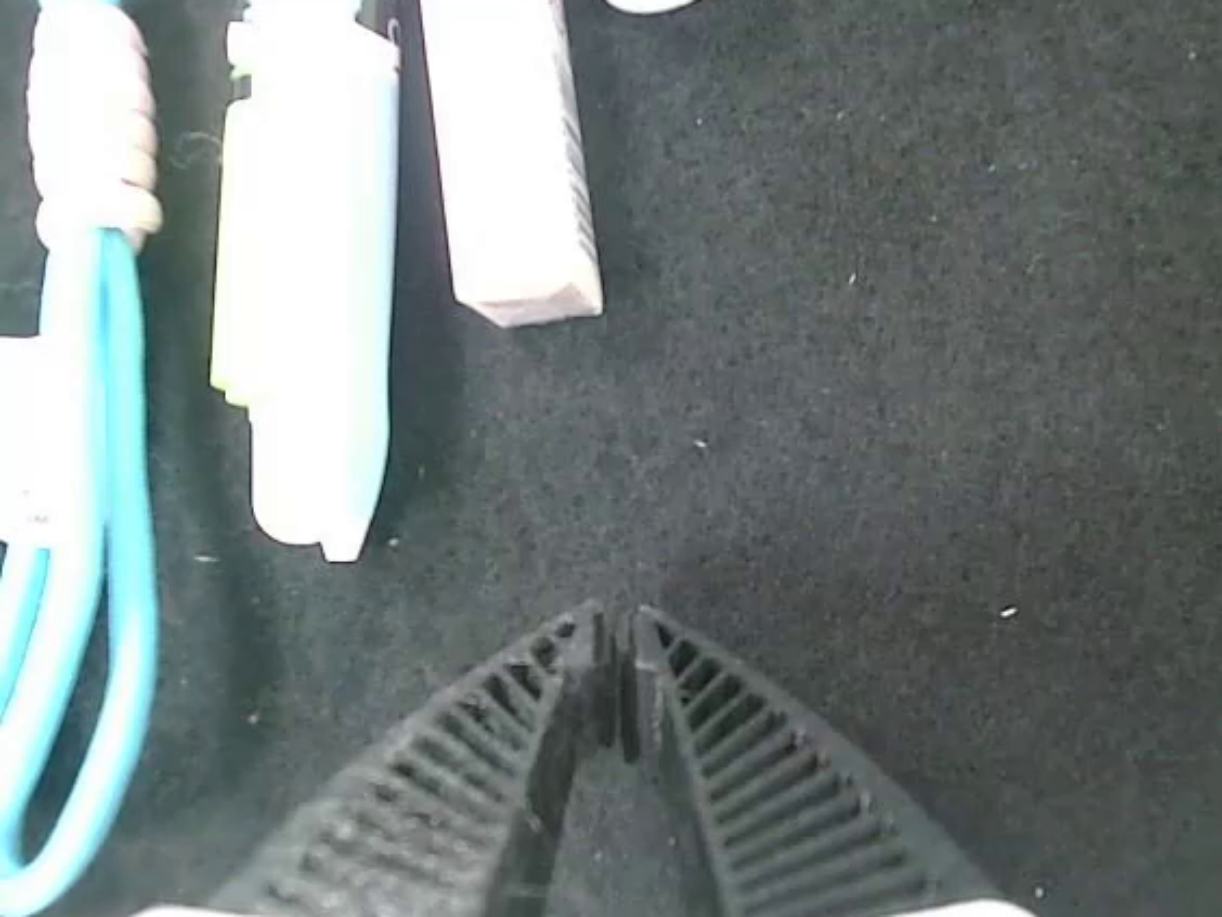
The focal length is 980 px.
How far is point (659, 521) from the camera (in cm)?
14.1
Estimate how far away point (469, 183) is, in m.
0.136
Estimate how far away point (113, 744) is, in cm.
14.3
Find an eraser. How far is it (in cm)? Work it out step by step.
Pixel: (510, 150)
Edge pixels: (438, 161), (582, 142)
Size in the image = √((582 - 438)² + (161 - 142)²) = 145 px
True size ≈ 2.0 cm
Distance = focal length × true size / size in the image = 980 × 2.0 / 145 = 13.5 cm
